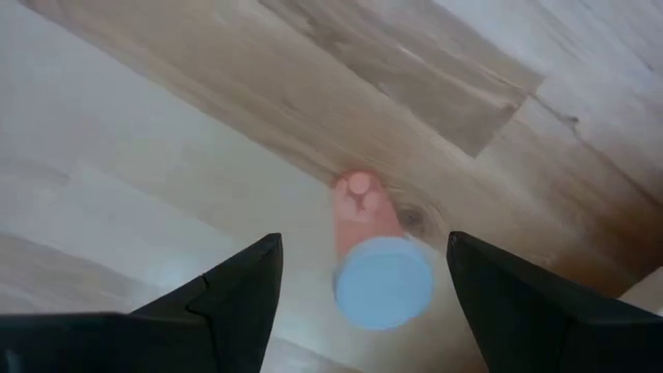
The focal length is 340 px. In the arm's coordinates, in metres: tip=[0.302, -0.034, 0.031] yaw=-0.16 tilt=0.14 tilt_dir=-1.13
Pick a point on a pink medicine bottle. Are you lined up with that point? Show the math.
Pink medicine bottle: pixel (375, 258)
Going straight down, the gripper lands at: (365, 248)
Error right in the image: about -0.002 m
Error up in the image: about 0.014 m, ignoring height (the point only appears below the landing spot because of the viewpoint)
Image right, in the arm's axes = (cos(yaw), sin(yaw)) = (cos(-0.16), sin(-0.16)) = (0.987, -0.159)
Image up, in the arm's axes = (-sin(yaw), cos(yaw)) = (0.159, 0.987)
Move = error right * image right + error up * image up = -0.002 * (0.987, -0.159) + 0.014 * (0.159, 0.987) = (0.000, 0.014) m
Goal = tip + move = (0.302, -0.034) + (0.000, 0.014) = (0.302, -0.020) m
Distance to move = sqrt(0.000^2 + 0.014^2) = 0.014 m
Lined up (within 0.02 m)? 0.014 < 0.02, so yes
